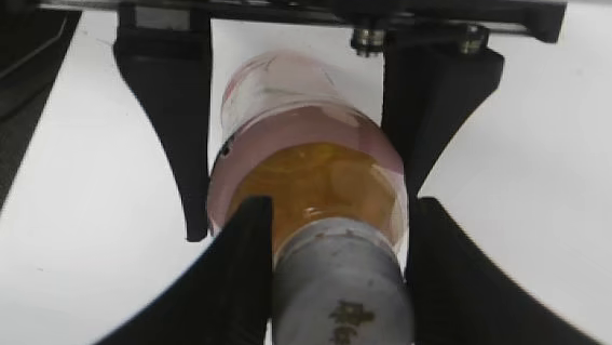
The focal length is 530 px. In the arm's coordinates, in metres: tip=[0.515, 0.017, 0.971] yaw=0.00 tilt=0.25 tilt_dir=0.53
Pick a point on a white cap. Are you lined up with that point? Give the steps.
White cap: at (343, 329)
Going straight down, the gripper lands at: (342, 242)
Gap right in the image ~ -0.006 m
Gap up in the image ~ -0.003 m
Image right, in the arm's axes = (cos(yaw), sin(yaw)) = (cos(0.00), sin(0.00)) = (1.000, 0.000)
Image up, in the arm's axes = (-sin(yaw), cos(yaw)) = (0.000, 1.000)
Move = gap right * image right + gap up * image up = -0.006 * (1.000, 0.000) + (-0.003) * (0.000, 1.000) = (-0.006, -0.003) m
Target = tip + move = (0.515, 0.017) + (-0.006, -0.003) = (0.509, 0.014) m
Length of the move = sqrt((-0.006)**2 + (-0.003)**2) = 0.007 m
Lined up (within 0.02 m)? 0.007 < 0.02, so yes
